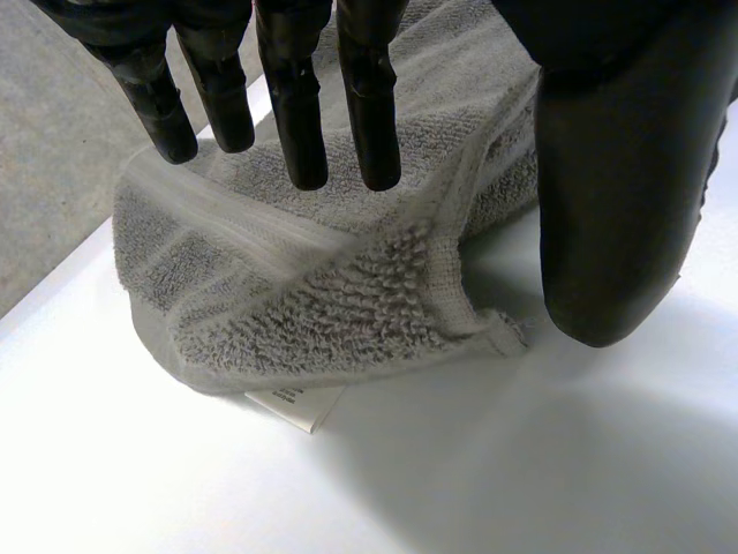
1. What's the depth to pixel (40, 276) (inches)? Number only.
23.3
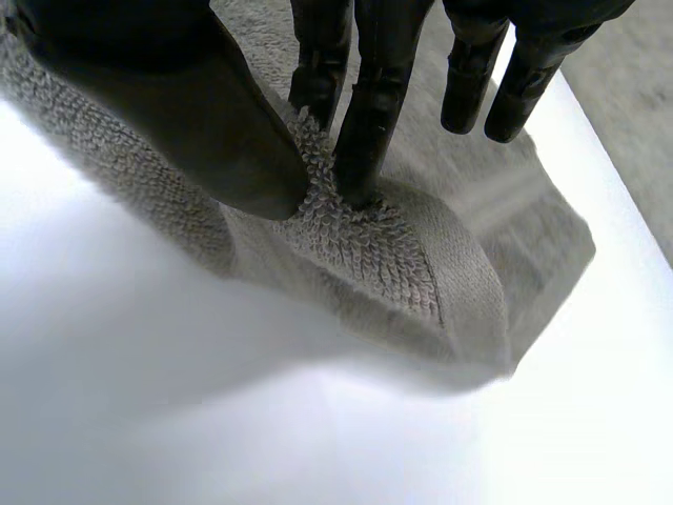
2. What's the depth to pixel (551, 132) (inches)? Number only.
18.6
